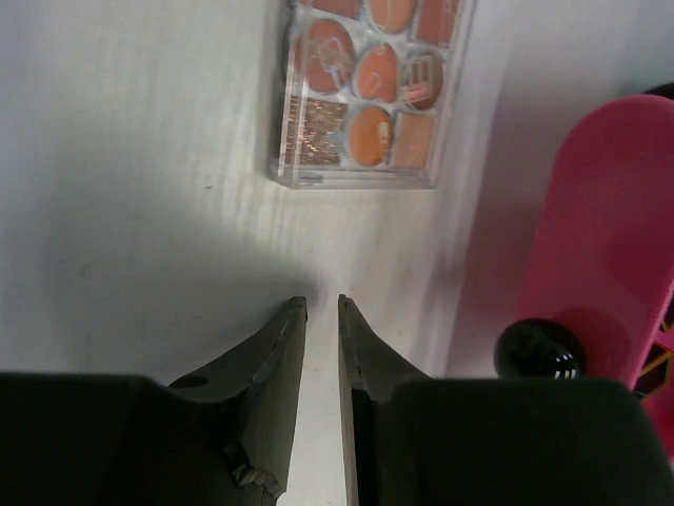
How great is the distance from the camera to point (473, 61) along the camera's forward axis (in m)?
0.159

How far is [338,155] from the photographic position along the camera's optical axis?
136 mm

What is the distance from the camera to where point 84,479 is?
1.14 inches

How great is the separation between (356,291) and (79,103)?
110mm

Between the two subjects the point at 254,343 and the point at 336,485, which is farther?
the point at 336,485

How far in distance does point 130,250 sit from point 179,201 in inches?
0.71

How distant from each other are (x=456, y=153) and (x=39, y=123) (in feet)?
0.469

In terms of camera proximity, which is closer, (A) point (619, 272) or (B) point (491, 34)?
(A) point (619, 272)

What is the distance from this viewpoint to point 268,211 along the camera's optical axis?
0.423ft

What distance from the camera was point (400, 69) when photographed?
0.451ft

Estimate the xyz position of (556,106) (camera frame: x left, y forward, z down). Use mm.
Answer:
(-110, 205, -76)

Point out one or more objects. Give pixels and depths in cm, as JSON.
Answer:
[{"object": "square palette", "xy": [369, 90], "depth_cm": 13.3}]

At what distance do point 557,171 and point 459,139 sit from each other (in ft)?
0.136

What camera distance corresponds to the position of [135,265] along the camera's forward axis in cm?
11.0

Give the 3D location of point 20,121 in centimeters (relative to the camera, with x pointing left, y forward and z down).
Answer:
(6.7, 8.6, -2.9)

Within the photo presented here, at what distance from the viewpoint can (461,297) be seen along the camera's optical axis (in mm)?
216

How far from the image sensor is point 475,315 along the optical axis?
0.232 metres
